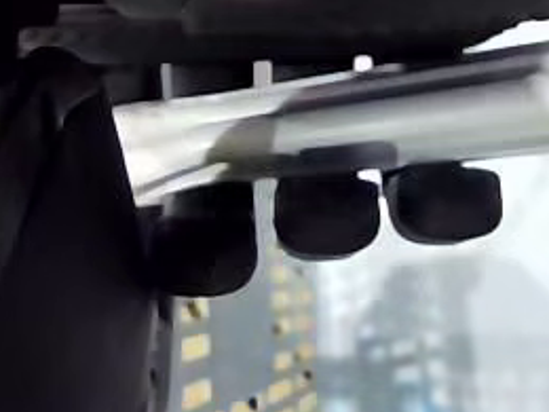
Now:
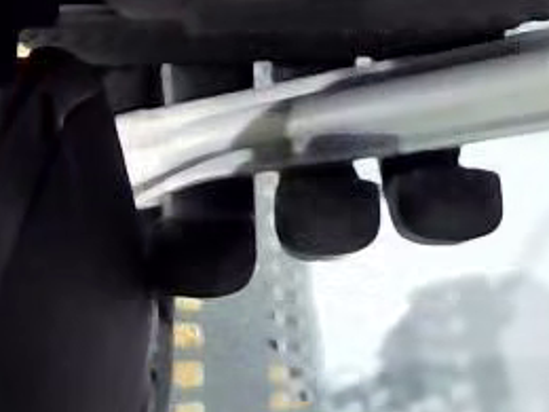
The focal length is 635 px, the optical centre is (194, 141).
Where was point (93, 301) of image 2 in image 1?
on the gripper
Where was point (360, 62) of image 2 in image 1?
moved
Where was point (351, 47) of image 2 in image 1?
on the gripper
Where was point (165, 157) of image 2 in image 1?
moved
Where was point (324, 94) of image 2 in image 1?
moved
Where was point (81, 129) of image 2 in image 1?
on the gripper
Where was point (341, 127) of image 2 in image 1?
moved
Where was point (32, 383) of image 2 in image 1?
on the gripper
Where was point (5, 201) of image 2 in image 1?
on the gripper
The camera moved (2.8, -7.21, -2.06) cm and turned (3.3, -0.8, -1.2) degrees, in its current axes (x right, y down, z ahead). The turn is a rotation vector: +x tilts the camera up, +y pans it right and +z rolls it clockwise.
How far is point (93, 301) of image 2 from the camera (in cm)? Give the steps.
Same point in image 1: it moves with the camera, so can't triangulate
Estimated depth ≈ 7.5 cm
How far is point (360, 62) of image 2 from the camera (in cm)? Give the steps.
Same point in image 1: it moved, so can't triangulate
Estimated depth ≈ 9.6 cm
